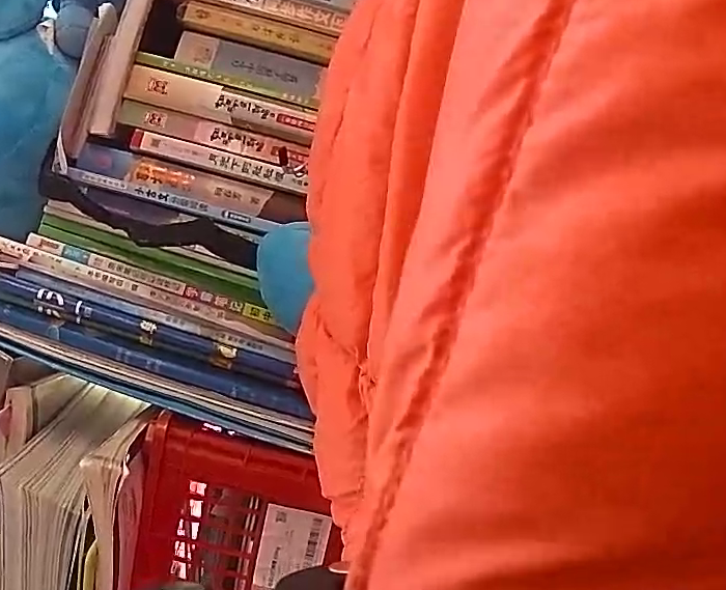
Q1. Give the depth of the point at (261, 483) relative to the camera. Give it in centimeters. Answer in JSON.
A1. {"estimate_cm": 47.4}

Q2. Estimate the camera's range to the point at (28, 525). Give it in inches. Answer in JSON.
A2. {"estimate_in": 16.4}

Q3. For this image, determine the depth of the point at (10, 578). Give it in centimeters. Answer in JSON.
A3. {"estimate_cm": 43.3}

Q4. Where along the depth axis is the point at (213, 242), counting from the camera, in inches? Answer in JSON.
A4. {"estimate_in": 18.9}

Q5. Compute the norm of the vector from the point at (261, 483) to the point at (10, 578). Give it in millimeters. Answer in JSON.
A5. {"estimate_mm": 178}

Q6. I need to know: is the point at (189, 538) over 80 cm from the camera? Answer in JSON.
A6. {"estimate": false}

